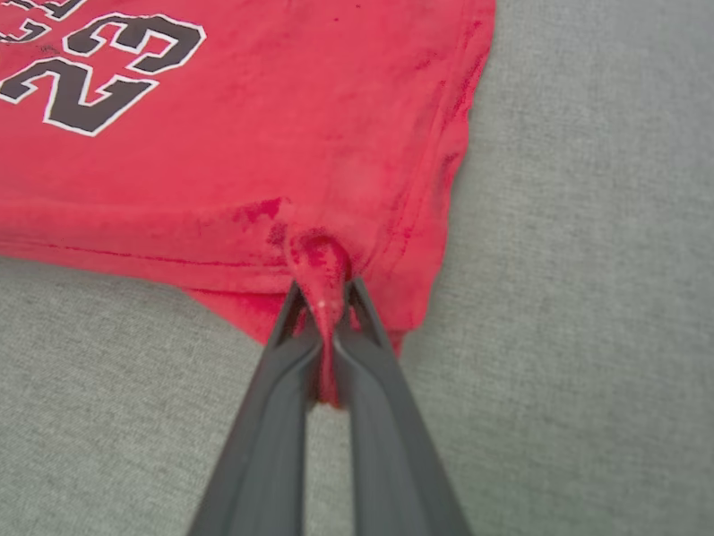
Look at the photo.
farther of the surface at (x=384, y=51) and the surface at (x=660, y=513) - The surface at (x=384, y=51).
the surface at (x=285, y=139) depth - 18.7 centimetres.
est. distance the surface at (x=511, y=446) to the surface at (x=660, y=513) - 4.6 centimetres.
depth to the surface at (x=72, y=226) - 15.2 centimetres.
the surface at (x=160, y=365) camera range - 15.3 centimetres.
